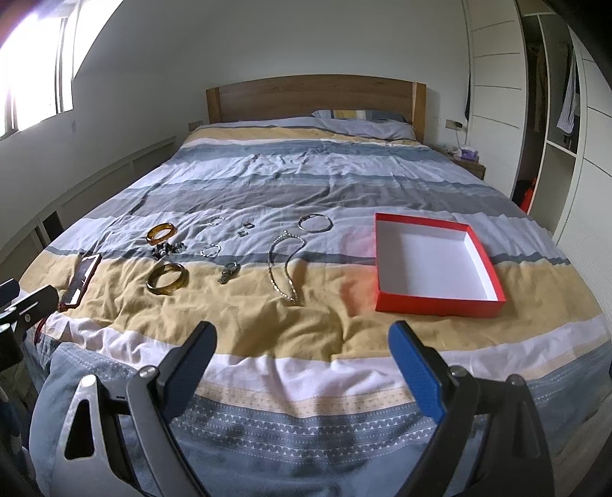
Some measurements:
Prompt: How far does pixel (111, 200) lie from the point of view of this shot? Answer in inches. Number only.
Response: 28.4

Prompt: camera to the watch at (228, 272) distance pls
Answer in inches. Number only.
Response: 14.2

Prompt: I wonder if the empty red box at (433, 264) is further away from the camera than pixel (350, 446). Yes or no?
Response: yes

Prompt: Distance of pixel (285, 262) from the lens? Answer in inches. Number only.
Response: 14.8

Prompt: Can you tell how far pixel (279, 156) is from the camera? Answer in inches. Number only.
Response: 38.6

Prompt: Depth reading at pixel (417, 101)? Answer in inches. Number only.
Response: 56.1

